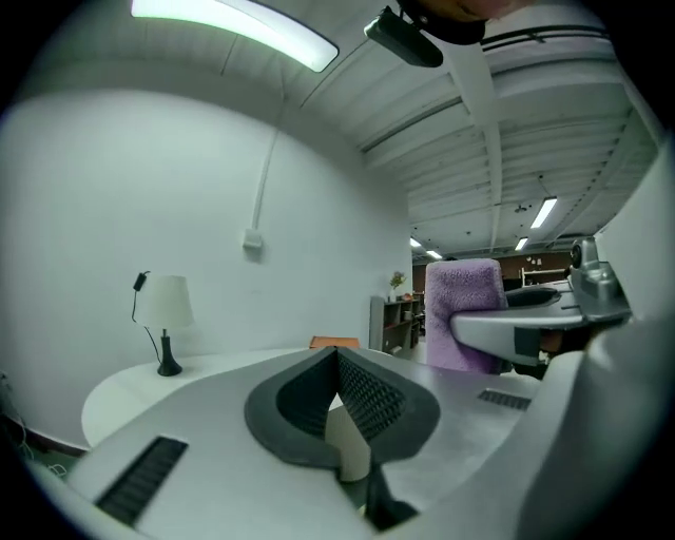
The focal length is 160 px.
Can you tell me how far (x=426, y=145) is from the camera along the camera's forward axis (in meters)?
1.31

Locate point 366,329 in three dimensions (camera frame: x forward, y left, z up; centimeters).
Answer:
(133.5, -28.8, -52.7)

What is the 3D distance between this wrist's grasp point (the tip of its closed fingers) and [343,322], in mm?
1111

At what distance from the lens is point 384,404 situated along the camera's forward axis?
61 millimetres

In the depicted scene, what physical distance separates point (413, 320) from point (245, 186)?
202.6 centimetres

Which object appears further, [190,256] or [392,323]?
[392,323]

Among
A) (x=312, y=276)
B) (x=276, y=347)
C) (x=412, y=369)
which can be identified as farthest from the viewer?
(x=312, y=276)

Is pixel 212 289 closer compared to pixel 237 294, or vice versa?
pixel 212 289

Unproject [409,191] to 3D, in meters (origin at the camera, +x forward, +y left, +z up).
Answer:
(2.158, -1.164, 1.204)

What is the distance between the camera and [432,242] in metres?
4.04

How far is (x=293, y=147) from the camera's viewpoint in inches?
37.37

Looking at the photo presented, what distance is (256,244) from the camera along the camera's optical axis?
76.2cm

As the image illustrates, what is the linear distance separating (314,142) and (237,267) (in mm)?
1114

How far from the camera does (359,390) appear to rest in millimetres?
79

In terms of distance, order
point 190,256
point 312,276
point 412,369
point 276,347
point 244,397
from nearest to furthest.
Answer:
point 244,397 < point 412,369 < point 190,256 < point 276,347 < point 312,276

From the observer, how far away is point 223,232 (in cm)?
68.1

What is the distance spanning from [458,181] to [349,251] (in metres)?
2.02

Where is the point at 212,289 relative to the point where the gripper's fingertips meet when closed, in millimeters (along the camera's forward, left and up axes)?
(531, 578, -39)

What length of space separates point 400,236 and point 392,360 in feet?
6.48

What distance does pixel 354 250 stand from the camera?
4.225 ft

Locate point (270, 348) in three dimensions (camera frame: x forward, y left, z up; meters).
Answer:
(0.802, 0.352, -0.441)

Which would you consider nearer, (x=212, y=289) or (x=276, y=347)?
(x=212, y=289)

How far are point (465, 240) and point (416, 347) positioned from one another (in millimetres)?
3803

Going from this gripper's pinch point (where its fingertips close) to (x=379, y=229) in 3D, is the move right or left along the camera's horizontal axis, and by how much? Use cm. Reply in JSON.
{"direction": "right", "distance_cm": 45.0}

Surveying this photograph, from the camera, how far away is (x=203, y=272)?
616mm

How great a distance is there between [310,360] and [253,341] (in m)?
0.84

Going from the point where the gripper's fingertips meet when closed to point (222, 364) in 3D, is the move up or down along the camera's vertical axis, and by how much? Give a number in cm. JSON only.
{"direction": "down", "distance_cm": 36.3}
